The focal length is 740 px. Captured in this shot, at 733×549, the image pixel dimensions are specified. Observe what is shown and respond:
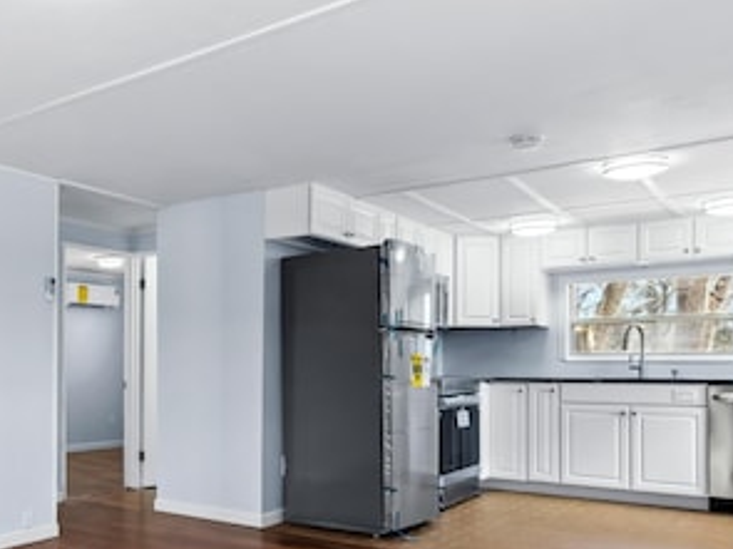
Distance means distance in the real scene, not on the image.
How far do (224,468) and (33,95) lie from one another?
298 cm

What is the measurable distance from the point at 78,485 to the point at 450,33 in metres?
5.31

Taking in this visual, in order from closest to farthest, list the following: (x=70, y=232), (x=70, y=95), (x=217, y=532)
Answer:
1. (x=70, y=95)
2. (x=217, y=532)
3. (x=70, y=232)

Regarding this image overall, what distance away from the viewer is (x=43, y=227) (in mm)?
4584

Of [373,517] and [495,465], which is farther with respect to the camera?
[495,465]

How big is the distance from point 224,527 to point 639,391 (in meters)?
3.59

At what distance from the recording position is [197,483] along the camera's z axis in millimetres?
5263

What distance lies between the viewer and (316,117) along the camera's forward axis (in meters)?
3.79

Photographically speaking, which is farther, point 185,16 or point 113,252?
point 113,252

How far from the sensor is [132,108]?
11.4 feet

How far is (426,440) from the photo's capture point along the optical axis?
5290 millimetres

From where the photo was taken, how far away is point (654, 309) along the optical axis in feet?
23.9

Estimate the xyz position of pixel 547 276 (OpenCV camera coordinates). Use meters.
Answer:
(1.63, 0.06, 7.58)

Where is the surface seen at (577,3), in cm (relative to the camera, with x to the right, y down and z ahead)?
(67, -89, 281)

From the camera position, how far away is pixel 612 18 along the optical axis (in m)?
2.94

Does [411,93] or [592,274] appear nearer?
[411,93]

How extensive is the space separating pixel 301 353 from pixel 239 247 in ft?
2.91

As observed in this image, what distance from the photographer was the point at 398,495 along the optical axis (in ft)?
16.1

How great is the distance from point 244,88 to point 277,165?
1.31 m

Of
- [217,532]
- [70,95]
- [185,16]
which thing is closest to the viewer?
[185,16]

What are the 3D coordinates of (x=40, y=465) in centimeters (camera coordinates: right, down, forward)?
(-208, 122, 439)

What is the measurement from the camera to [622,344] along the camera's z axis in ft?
24.3

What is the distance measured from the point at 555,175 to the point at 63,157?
3113 mm
